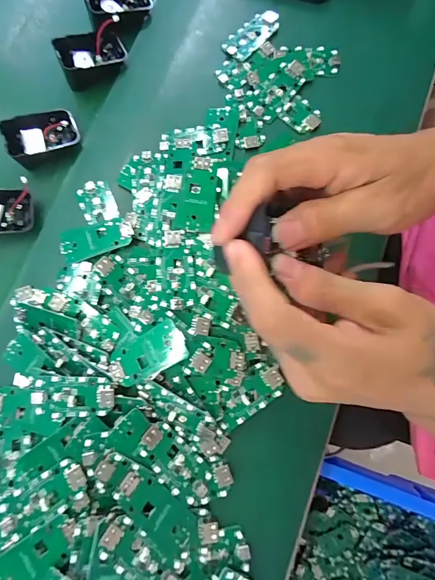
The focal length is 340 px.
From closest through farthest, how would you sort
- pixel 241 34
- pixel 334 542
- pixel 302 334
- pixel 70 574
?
pixel 302 334 < pixel 70 574 < pixel 241 34 < pixel 334 542

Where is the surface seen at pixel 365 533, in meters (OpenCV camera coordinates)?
(0.207, 0.358, 0.648)

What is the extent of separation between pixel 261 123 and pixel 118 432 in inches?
11.98

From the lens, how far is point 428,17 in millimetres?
367

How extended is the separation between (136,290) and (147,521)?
168mm

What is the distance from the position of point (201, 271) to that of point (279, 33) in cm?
26.6

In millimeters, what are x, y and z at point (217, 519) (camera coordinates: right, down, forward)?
(-9, 169, 297)

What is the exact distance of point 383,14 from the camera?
1.198 ft

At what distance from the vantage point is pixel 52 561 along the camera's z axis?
0.252 m

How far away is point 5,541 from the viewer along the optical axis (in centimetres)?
24.9

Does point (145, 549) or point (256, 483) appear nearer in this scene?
point (145, 549)

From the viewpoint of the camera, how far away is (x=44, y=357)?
0.906 ft

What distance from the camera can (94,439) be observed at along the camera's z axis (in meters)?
0.272

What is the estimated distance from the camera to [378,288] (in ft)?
0.623

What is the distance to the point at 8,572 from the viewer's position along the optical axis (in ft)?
0.795

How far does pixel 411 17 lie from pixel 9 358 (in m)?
0.522

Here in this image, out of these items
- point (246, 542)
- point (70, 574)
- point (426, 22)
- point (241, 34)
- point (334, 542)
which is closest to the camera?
point (70, 574)

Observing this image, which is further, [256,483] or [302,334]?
[256,483]

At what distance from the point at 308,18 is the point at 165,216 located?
0.273 metres

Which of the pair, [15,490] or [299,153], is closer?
[299,153]

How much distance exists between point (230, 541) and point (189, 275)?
0.669ft

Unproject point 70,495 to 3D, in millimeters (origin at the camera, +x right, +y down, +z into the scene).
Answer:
(-116, 148, 264)

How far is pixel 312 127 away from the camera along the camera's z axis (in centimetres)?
33.6
